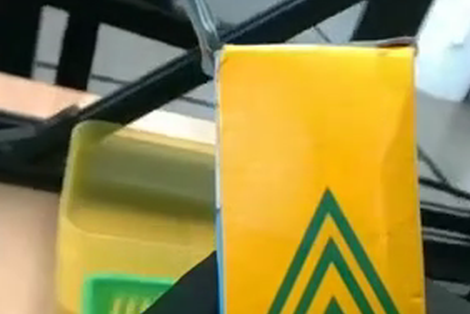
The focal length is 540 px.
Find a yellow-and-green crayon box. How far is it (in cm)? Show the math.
Location: (319, 211)
Edges: (221, 261), (422, 255)
Size in the image = sqrt((422 - 221)^2 + (261 - 255)^2) = 201 px
Physical size ≈ 2.6 cm
Distance from the camera = focal length * physical size / size in the image = 540 * 2.6 / 201 = 7.0 cm
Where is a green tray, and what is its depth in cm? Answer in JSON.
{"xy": [119, 294], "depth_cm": 26.8}
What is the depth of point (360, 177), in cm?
7.0
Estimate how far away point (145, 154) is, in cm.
39.2
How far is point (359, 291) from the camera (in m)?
0.070
